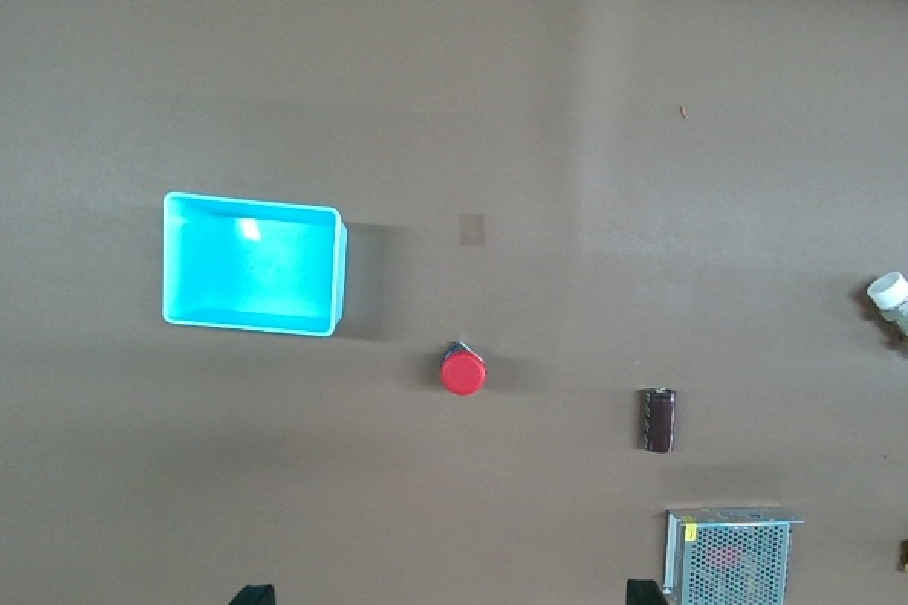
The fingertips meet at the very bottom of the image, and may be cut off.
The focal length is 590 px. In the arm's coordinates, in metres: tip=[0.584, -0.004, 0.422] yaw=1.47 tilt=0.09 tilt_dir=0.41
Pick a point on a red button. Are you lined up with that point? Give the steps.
Red button: at (462, 370)
Going straight down, the gripper lands at: (462, 377)
Offset right in the image ~ 0.000 m
Offset up in the image ~ 0.006 m
Image right, in the arm's axes = (cos(yaw), sin(yaw)) = (cos(1.47), sin(1.47)) = (0.101, 0.995)
Image up, in the arm's axes = (-sin(yaw), cos(yaw)) = (-0.995, 0.101)
Move = offset right * image right + offset up * image up = 0.000 * (0.101, 0.995) + 0.006 * (-0.995, 0.101) = (-0.006, 0.001) m
Goal = tip + move = (0.584, -0.004) + (-0.006, 0.001) = (0.578, -0.003) m
Length of the move = sqrt((-0.006)**2 + 0.001**2) = 0.006 m
Lined up (within 0.02 m)? 0.006 < 0.02, so yes
